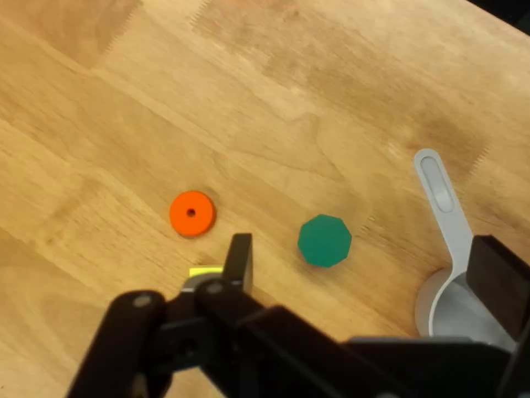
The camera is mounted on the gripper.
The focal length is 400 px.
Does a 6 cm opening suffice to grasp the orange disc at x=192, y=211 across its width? yes
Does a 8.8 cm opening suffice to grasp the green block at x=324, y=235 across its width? yes
